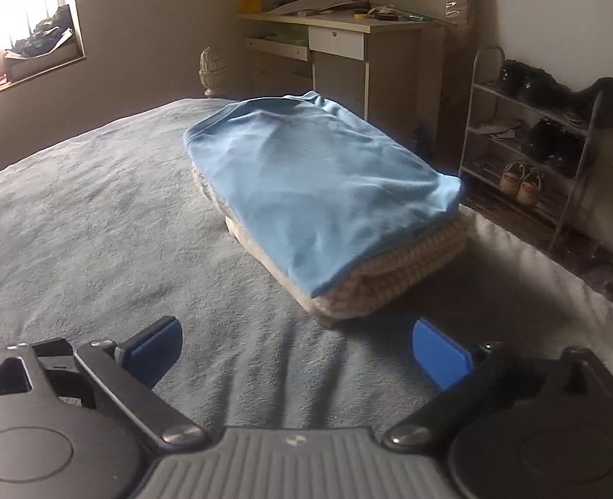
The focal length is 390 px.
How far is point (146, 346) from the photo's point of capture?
9.9cm

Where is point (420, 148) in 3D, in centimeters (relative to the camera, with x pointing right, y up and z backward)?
(47.7, 41.8, -152.6)

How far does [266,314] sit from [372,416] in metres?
0.16

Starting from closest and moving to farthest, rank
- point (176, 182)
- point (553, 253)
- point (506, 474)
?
point (506, 474)
point (176, 182)
point (553, 253)

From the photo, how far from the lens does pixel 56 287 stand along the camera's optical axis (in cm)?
44.5

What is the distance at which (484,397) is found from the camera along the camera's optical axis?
0.07 m

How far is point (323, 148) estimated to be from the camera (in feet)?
1.40

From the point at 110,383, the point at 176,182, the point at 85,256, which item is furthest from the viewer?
the point at 176,182

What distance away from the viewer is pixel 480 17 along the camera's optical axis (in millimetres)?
1097

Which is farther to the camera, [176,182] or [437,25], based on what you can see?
[437,25]

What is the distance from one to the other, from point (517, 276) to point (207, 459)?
494 millimetres

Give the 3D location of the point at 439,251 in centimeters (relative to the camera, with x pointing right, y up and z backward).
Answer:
(14.8, -0.3, -41.3)

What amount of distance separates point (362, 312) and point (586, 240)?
4.175ft

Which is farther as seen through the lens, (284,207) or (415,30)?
(415,30)

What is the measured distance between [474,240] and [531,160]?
0.78 meters

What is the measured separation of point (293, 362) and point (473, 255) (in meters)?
0.28

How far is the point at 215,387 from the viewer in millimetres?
340

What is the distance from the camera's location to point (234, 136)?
43.3 cm

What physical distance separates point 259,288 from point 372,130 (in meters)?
0.24

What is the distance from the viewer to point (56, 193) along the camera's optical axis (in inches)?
25.34

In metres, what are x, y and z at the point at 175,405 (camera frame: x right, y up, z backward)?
(-0.122, -0.147, -0.326)

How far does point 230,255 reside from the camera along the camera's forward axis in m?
0.49

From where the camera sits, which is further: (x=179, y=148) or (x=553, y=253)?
(x=553, y=253)
